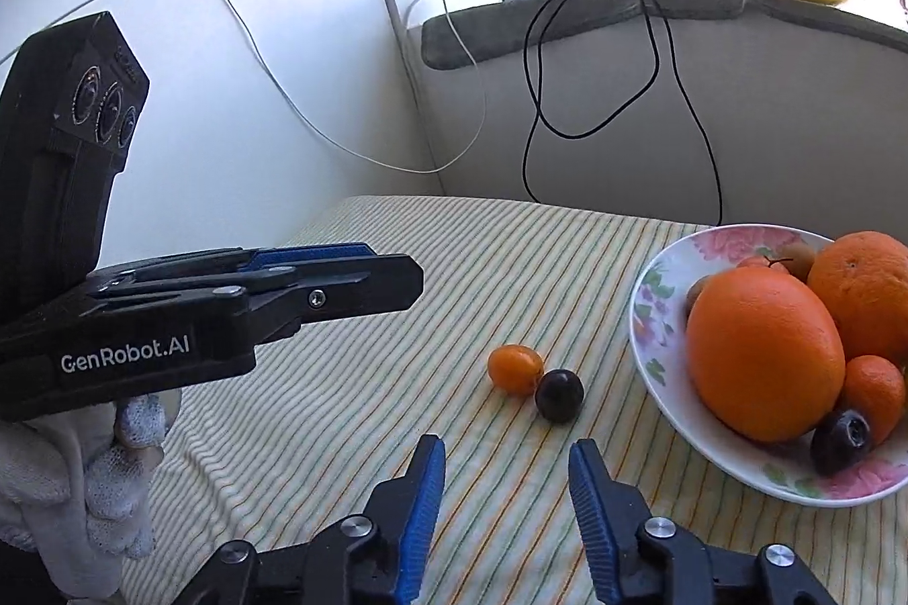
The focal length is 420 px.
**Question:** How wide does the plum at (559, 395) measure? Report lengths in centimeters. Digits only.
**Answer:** 2.3

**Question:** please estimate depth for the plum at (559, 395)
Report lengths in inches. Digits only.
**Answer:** 7.1

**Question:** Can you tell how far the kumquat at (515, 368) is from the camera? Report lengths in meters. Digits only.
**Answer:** 0.196

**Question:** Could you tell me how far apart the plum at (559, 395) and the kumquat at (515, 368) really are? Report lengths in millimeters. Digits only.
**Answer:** 26

